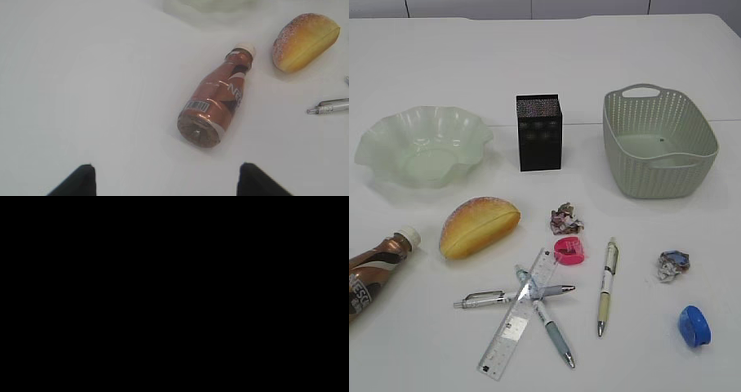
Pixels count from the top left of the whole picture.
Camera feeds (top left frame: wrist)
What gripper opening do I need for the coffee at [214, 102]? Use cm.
5.4

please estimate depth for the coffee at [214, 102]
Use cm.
36.2

